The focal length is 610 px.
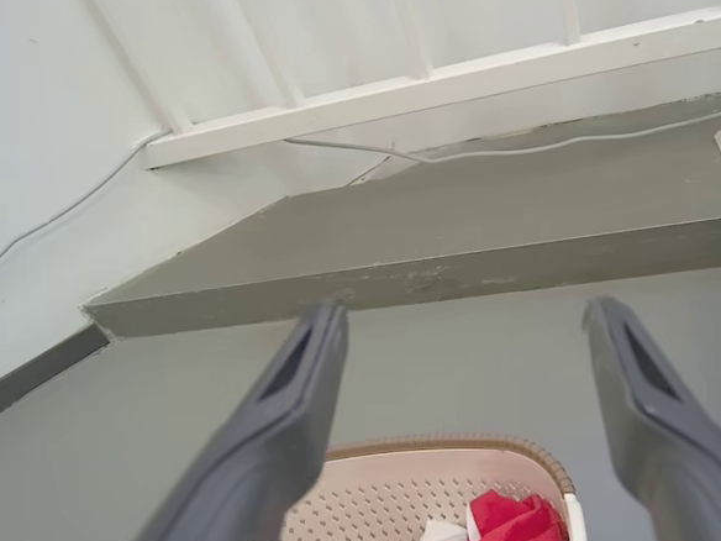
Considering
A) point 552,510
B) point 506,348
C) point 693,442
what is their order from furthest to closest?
point 506,348, point 552,510, point 693,442

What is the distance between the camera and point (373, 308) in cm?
86.7

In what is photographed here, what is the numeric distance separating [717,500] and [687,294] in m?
0.690

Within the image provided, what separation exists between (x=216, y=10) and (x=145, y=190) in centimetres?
29.7

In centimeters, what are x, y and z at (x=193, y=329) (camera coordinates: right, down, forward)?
(-25.9, 9.3, 99.9)

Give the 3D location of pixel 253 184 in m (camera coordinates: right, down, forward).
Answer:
(-0.179, -0.148, 1.077)

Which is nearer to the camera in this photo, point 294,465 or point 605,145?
point 294,465

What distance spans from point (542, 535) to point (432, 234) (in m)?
0.485

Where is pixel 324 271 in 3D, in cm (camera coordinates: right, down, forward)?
(-4.8, 0.1, 86.0)

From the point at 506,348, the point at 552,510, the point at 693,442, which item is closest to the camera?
the point at 693,442

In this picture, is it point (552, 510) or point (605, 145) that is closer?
point (552, 510)

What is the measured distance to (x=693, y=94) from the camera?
35.28 inches

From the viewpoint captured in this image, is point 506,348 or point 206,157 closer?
point 506,348

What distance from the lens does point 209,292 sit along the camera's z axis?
0.938 metres

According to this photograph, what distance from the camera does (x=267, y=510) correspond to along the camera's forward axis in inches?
3.03

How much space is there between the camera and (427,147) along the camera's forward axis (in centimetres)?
108.0

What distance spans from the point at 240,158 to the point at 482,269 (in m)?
0.484

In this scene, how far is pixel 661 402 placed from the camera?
0.078m

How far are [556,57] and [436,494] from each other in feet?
1.719

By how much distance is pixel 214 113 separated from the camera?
993 mm

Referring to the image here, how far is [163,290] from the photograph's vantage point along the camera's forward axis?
978 millimetres

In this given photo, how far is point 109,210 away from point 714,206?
860mm

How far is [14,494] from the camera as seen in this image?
0.846 m
